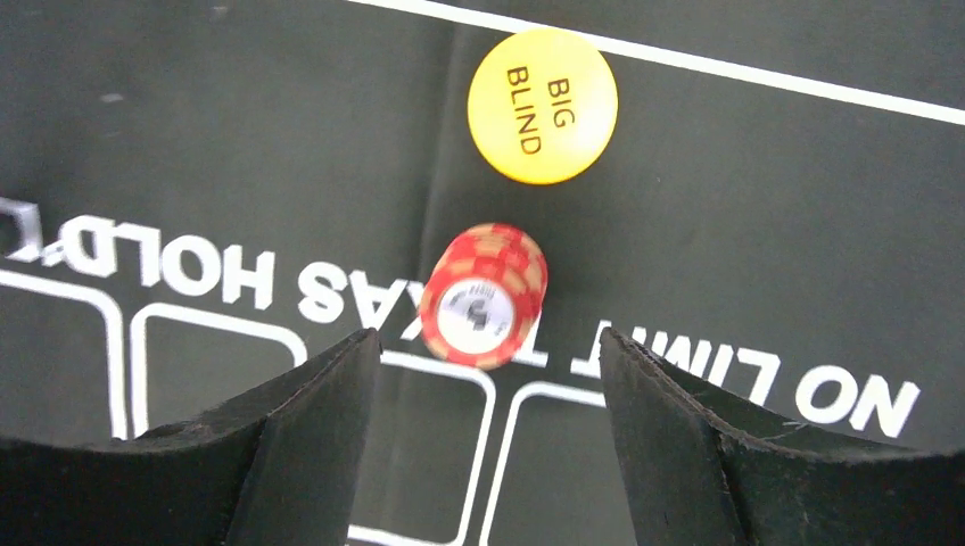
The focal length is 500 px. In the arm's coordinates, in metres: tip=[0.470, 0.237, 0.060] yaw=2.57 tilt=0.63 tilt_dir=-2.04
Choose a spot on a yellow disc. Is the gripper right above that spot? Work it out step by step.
Yellow disc: pixel (541, 105)
Going straight down, the gripper lands at: (491, 341)
Gap right in the image ≈ 0.017 m
Gap up in the image ≈ 0.080 m
Image right, in the arm's axes = (cos(yaw), sin(yaw)) = (cos(2.57), sin(2.57)) = (-0.841, 0.541)
Image up, in the arm's axes = (-sin(yaw), cos(yaw)) = (-0.541, -0.841)
Move = gap right × image right + gap up × image up = 0.017 × (-0.841, 0.541) + 0.080 × (-0.541, -0.841) = (-0.058, -0.058) m
Goal = tip + move = (0.470, 0.237) + (-0.058, -0.058) = (0.412, 0.179) m
Length of the move = √((-0.058)² + (-0.058)²) = 0.082 m
Lined up (within 0.02 m)? 0.082 ≥ 0.02, so no
